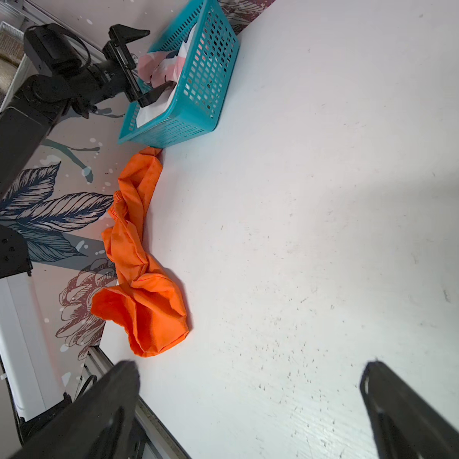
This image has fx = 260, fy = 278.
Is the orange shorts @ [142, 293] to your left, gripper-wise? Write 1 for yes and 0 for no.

1

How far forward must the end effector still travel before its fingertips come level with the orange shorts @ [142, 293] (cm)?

31.9 cm

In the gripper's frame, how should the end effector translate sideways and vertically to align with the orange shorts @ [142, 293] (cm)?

left: 20.1 cm, then down: 23.5 cm

